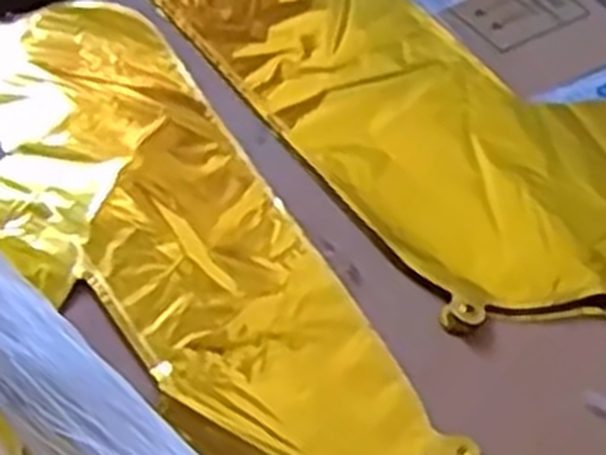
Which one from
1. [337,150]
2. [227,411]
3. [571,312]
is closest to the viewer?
[227,411]

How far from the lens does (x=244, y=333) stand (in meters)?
0.492

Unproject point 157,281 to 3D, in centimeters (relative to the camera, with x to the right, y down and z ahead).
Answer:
(-6.9, 2.6, 50.7)

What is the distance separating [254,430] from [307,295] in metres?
0.071

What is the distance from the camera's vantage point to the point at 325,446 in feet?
1.520

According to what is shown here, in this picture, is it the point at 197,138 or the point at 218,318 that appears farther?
the point at 197,138

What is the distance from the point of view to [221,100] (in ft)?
1.985

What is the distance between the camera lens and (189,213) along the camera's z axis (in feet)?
1.750

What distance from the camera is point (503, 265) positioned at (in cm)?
53.3

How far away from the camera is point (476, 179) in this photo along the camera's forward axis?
1.863ft

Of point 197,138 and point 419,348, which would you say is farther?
point 197,138

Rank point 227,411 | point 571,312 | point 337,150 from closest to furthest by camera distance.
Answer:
point 227,411
point 571,312
point 337,150

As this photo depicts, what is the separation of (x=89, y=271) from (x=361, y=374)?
0.138 m

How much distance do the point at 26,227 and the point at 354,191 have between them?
0.547ft

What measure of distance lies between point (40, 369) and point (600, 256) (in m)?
0.275

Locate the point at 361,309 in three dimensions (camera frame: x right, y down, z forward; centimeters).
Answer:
(2.7, 3.8, 50.2)

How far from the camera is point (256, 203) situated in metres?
0.544

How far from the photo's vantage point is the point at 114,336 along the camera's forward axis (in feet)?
1.618

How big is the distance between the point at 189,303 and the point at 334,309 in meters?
0.068

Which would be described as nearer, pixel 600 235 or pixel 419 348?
pixel 419 348

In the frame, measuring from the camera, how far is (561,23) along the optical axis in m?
0.678

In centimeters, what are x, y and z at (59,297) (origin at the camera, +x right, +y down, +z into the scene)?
(-11.5, 3.3, 50.2)
